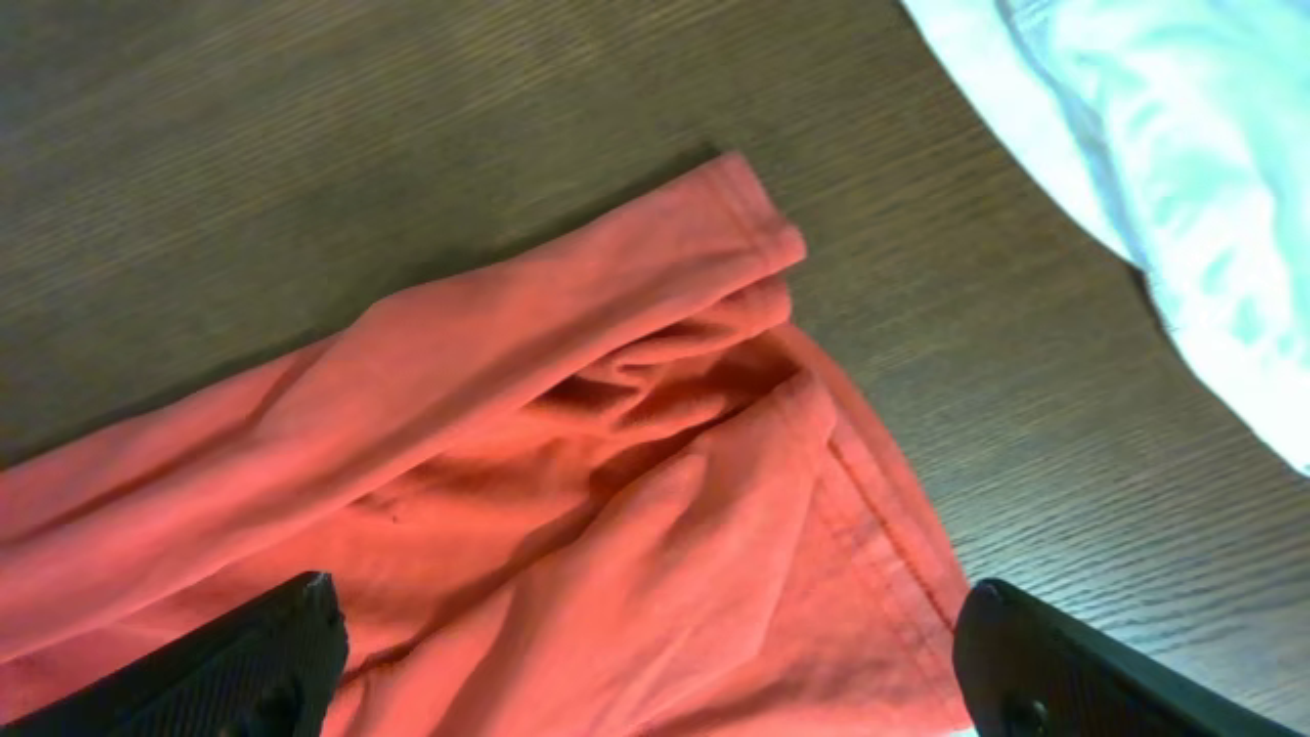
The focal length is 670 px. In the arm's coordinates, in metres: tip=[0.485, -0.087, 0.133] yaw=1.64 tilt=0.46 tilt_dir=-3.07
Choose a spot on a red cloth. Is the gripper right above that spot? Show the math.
Red cloth: at (580, 469)
Where the gripper would land: (649, 485)
Offset right in the image ≈ -0.024 m
Offset up in the image ≈ 0.004 m
Image right, in the arm's axes = (cos(yaw), sin(yaw)) = (cos(1.64), sin(1.64)) = (-0.069, 0.998)
Image up, in the arm's axes = (-sin(yaw), cos(yaw)) = (-0.998, -0.069)
Move = offset right · image right + offset up · image up = -0.024 · (-0.069, 0.998) + 0.004 · (-0.998, -0.069) = (-0.002, -0.024) m
New position = tip + move = (0.485, -0.087) + (-0.002, -0.024) = (0.483, -0.111) m
Length of the move = √((-0.002)² + (-0.024)²) = 0.024 m
Lined up (within 0.02 m)? 0.024 ≥ 0.02, so no
